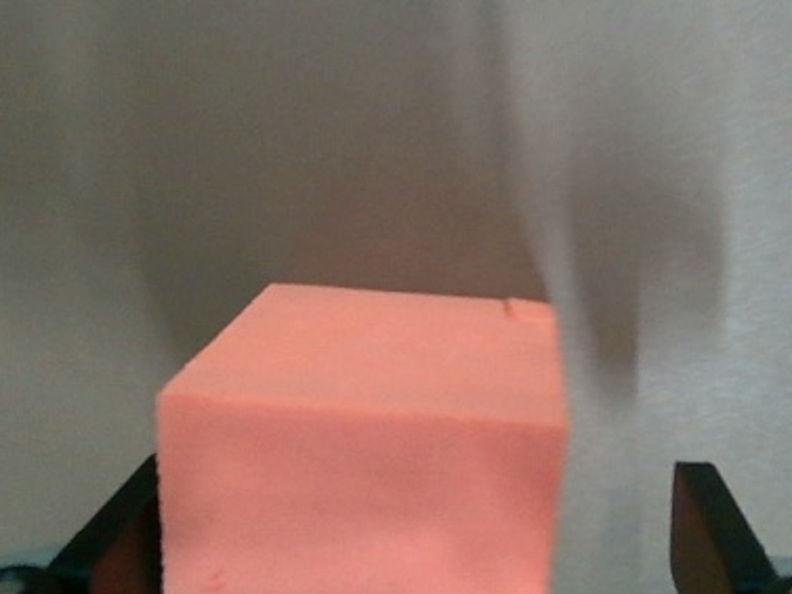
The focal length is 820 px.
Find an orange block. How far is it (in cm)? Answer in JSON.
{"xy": [360, 443], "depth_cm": 11.4}
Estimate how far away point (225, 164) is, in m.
0.172
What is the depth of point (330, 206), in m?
0.172
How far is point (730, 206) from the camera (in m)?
0.166
